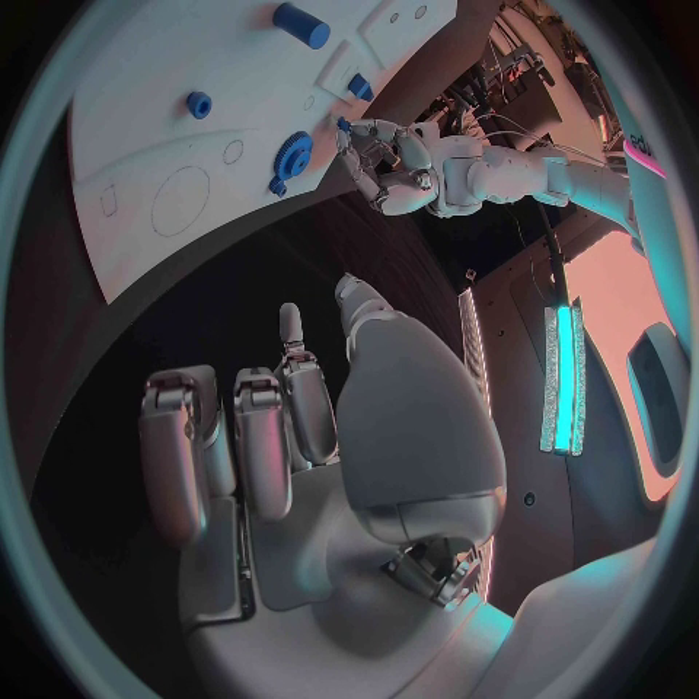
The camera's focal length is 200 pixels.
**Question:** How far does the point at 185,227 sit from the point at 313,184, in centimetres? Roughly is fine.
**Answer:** 27 cm.

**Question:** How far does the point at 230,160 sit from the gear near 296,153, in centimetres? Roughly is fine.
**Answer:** 9 cm.

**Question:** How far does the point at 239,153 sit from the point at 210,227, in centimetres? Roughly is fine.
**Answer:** 8 cm.

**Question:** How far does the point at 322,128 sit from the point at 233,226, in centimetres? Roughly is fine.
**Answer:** 18 cm.

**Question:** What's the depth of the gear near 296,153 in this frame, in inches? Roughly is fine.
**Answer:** 8 in.

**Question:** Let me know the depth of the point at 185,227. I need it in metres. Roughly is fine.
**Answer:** 0.15 m.

